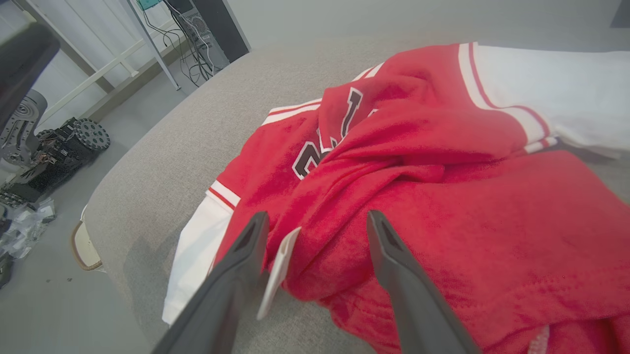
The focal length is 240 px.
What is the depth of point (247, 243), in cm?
8.5
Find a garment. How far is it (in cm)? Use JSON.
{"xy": [510, 221], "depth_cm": 9.7}
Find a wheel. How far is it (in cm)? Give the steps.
Pixel: (90, 133)
Edge pixels: (82, 143), (100, 125)
Apparent size = √((100 - 82)² + (143 - 125)²) = 25 px
True size ≈ 15.2 cm
Depth = focal length × true size / apparent size = 240 × 15.2 / 25 = 145.9 cm
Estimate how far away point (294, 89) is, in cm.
31.6
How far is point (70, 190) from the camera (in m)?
1.38
